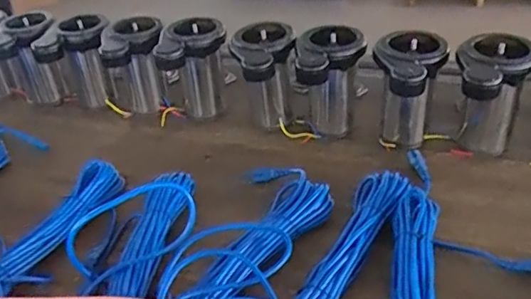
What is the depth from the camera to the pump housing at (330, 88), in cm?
96.5
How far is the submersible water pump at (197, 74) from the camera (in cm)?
108.5
